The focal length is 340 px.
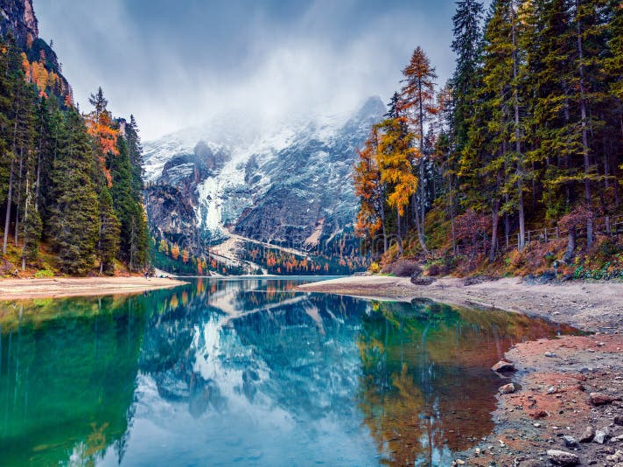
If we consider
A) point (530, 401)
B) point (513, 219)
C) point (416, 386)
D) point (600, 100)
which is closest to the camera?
point (530, 401)

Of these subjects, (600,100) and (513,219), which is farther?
(513,219)

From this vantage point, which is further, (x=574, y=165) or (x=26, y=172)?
(x=26, y=172)

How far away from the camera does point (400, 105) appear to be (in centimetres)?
3720

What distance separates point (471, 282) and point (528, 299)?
25.8ft

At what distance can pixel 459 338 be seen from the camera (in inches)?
491

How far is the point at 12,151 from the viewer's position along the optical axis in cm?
3517

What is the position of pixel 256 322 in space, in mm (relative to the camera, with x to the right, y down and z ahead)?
(-3266, 5315, 20131)

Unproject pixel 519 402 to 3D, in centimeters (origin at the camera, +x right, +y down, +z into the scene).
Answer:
(387, 315, 630)

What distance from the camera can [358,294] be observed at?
114 ft

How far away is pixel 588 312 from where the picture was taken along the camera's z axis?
14331mm

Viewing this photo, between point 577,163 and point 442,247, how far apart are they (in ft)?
48.2

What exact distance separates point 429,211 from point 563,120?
29191mm

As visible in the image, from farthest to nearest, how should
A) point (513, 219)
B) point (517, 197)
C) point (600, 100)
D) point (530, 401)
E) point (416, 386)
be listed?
1. point (513, 219)
2. point (517, 197)
3. point (600, 100)
4. point (416, 386)
5. point (530, 401)

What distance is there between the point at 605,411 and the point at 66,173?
5258 cm

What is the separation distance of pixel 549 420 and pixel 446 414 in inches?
61.3

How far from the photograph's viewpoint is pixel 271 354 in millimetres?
12239

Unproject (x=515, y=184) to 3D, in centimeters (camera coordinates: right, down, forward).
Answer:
(1594, -385, 2640)

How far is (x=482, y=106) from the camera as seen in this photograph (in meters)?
29.2

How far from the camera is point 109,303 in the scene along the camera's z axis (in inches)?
1048

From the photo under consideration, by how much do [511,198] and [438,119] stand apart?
14.6m

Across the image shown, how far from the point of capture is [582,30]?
22735 millimetres
